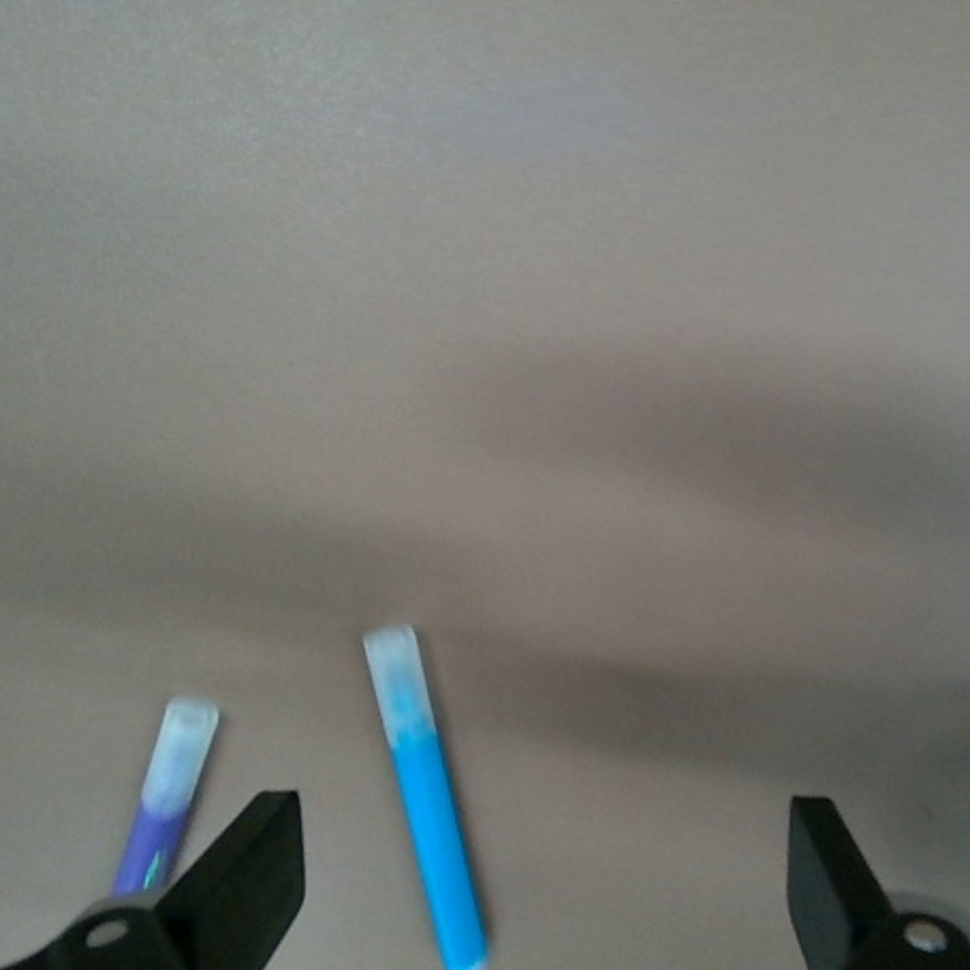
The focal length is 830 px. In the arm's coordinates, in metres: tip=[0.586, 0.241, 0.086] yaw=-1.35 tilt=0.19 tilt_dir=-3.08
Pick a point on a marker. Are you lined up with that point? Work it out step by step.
Marker: pixel (189, 721)
Spot straight below the gripper: (579, 622)
Error right in the image ~ -0.124 m
Error up in the image ~ -0.034 m
Image right, in the arm's axes = (cos(yaw), sin(yaw)) = (cos(-1.35), sin(-1.35)) = (0.219, -0.976)
Image up, in the arm's axes = (-sin(yaw), cos(yaw)) = (0.976, 0.219)
Move = error right * image right + error up * image up = -0.124 * (0.219, -0.976) + (-0.034) * (0.976, 0.219) = (-0.060, 0.114) m
Goal = tip + move = (0.586, 0.241) + (-0.060, 0.114) = (0.526, 0.355) m
Distance to move = sqrt((-0.060)**2 + 0.114**2) = 0.129 m
Lined up (within 0.02 m)? 0.129 >= 0.02, so no
